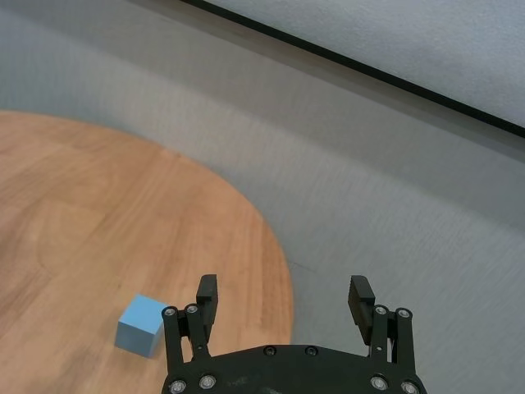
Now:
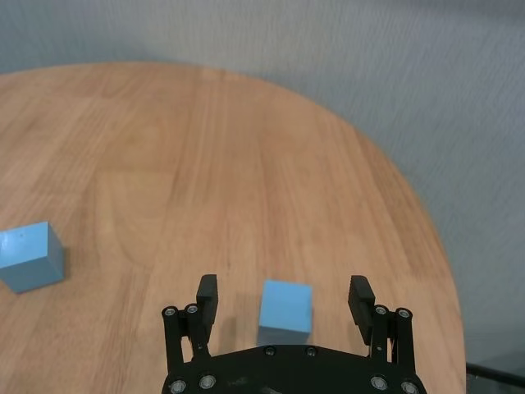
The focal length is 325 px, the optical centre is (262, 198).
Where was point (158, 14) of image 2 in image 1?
[141, 101]
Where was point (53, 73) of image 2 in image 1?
[40, 119]
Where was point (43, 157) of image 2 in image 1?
[3, 176]
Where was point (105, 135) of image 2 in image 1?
[62, 174]
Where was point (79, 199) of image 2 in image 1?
[19, 213]
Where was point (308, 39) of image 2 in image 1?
[247, 148]
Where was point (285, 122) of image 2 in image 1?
[211, 202]
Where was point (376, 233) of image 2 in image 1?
[245, 293]
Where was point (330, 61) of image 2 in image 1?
[261, 167]
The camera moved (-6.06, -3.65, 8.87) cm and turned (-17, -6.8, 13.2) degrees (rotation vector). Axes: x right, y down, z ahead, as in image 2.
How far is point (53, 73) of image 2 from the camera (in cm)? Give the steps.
Same point in image 1: (40, 119)
Lens distortion: small
With the camera's turn undone = (40, 119) rotated by (17, 6.8, -13.2) degrees = (52, 70)
Shift in y = 70 - 73 = -3 px, too small to triangulate
Depth ≈ 43.0 cm
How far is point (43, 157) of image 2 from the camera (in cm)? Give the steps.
Same point in image 1: (3, 176)
Lens distortion: small
With the camera's turn undone = (3, 176) rotated by (17, 6.8, -13.2) degrees = (44, 136)
Shift in y = 136 - 157 = -21 px
Pixels from centre = 136 - 198 = -62 px
Depth = (focal length × move down - pixels from centre × move ahead) / shift = (325 × (-3.65) - (-62) × 8.87) / (-21) = (-1186.25 - (-549.94)) / (-21) = -636.31 / (-21) = 30.3 cm
